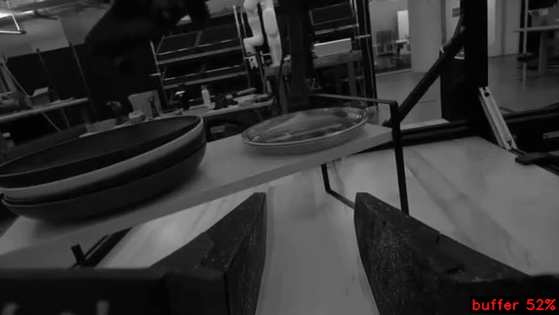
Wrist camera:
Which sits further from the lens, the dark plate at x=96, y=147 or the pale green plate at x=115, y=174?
My answer is the dark plate.

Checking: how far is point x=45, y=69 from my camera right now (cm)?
About 374.9 cm from the camera.

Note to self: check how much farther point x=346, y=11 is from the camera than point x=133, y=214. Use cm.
About 288.1 cm further away.

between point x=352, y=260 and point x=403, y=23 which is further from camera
Point x=403, y=23 is further.

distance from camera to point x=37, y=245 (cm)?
Depth: 25.7 cm.

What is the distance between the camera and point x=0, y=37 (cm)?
The depth is 400.4 cm.

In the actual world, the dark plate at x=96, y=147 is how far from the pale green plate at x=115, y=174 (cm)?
Somewhere around 14.6 cm.

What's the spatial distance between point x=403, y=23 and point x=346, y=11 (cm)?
178.7 cm

